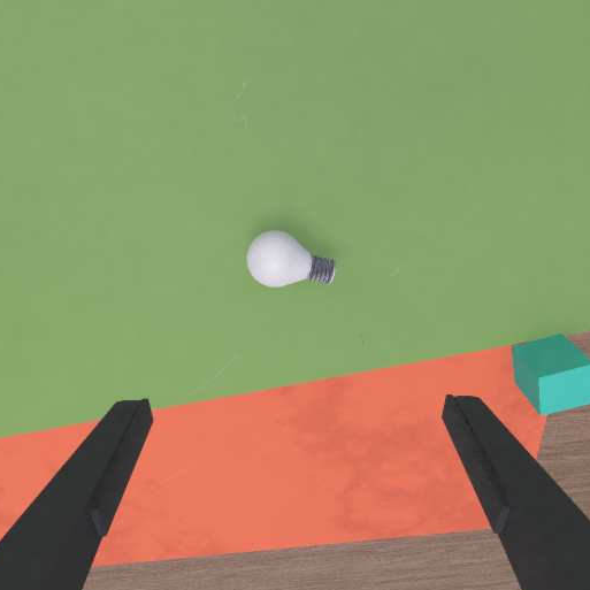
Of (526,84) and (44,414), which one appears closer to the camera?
(526,84)

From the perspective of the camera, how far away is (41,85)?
0.186m

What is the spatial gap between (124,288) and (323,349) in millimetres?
125

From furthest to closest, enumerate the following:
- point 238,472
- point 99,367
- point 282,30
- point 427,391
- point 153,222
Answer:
point 238,472
point 427,391
point 99,367
point 153,222
point 282,30

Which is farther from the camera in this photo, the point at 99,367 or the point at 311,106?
the point at 99,367

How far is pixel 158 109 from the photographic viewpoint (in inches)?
7.59

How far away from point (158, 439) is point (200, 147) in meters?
0.207

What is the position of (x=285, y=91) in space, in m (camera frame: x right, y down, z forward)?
(-0.004, -0.094, 0.191)

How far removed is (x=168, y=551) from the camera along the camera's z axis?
1.172 ft

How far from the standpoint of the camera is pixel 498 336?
260 millimetres

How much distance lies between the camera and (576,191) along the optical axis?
0.717ft

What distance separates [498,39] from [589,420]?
151.5cm

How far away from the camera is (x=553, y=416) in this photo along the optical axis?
1.309 meters

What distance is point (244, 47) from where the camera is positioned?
0.183m

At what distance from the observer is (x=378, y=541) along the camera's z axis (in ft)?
5.216

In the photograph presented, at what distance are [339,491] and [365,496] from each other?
22 mm

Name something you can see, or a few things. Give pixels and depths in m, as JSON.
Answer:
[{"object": "block", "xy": [553, 374], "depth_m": 0.235}, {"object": "bulb", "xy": [285, 261], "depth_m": 0.201}]

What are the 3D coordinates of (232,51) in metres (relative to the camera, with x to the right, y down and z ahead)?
(-0.028, -0.108, 0.183)
